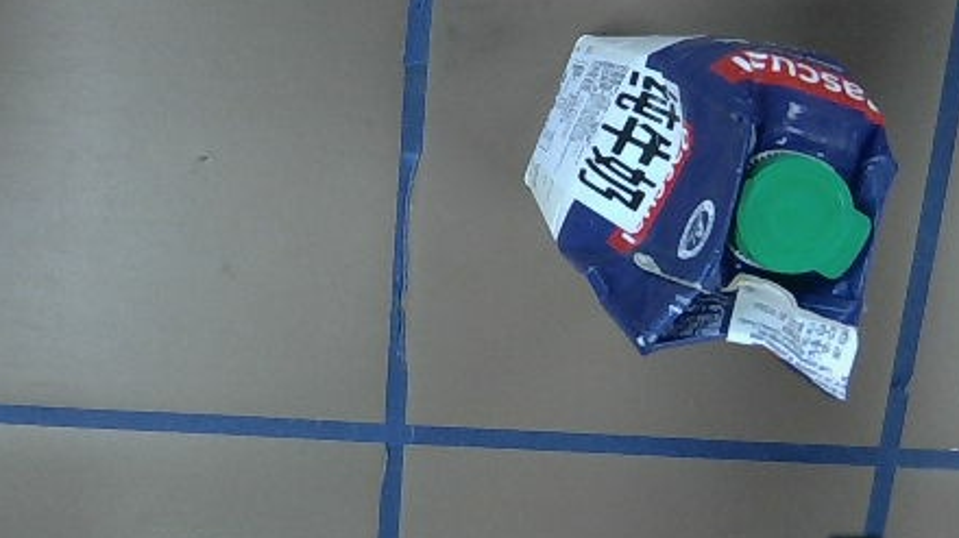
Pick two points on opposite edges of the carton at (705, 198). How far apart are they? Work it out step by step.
Real size ~ 9.0 cm
Edges: (673, 344), (742, 40)
Apparent size = sqrt((742 - 673)**2 + (344 - 40)**2) = 312 px
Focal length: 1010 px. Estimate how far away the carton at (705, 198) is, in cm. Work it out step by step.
Distance = focal length * real size / apparent size = 1010 * 9.0 / 312 = 29.1 cm
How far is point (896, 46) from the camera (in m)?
0.440
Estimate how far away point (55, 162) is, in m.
0.451
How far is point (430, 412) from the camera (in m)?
0.480
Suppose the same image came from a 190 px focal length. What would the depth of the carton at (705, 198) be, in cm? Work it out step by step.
Distance = focal length * real size / apparent size = 190 * 9.0 / 312 = 5.5 cm
